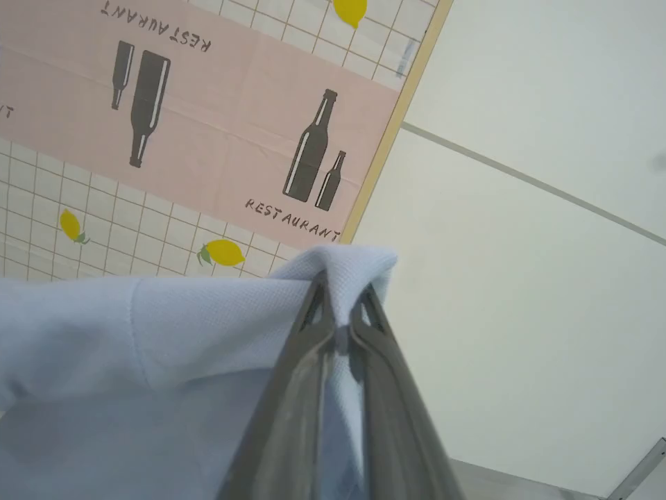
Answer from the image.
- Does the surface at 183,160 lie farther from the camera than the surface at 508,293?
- No
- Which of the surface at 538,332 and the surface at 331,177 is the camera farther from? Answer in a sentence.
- The more distant is the surface at 538,332.
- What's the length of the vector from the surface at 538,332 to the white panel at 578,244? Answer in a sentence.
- I'd say 0.232 meters.
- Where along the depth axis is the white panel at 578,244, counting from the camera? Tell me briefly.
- Roughly 0.744 meters.
